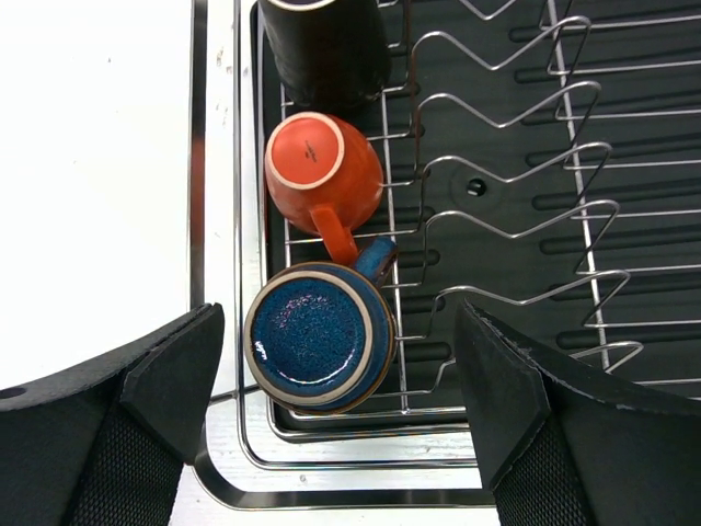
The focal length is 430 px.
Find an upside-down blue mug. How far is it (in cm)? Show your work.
Position in the image: (318, 338)
Edge pixels: (317, 263), (319, 412)
Size in pixels = √((319 − 317)² + (412 − 263)²) = 149 px
Actual size ≈ 5.7 cm
Depth = focal length × actual size ÷ size in pixels = 430 × 5.7 ÷ 149 = 16.4 cm
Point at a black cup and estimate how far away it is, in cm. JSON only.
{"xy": [326, 45], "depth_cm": 20.6}
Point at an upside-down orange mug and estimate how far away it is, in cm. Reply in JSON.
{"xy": [321, 170], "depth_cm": 19.9}
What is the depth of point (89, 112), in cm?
34.4
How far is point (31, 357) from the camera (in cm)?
31.4
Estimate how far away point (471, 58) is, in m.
0.29
